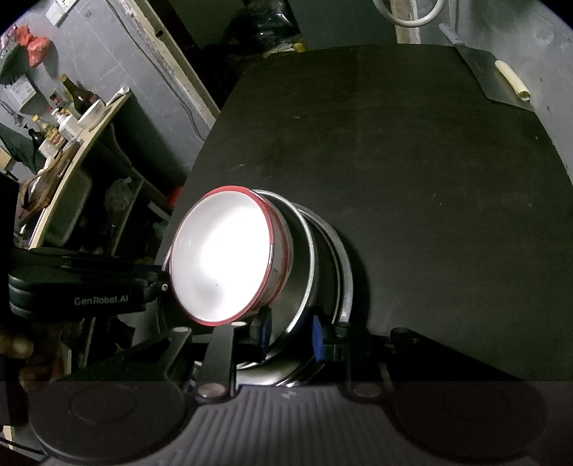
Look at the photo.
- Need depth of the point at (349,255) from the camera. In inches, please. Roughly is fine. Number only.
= 8
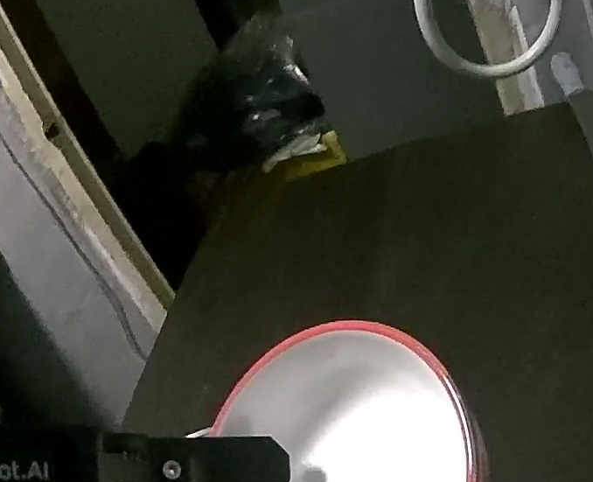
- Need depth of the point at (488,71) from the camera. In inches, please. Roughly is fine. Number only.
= 29
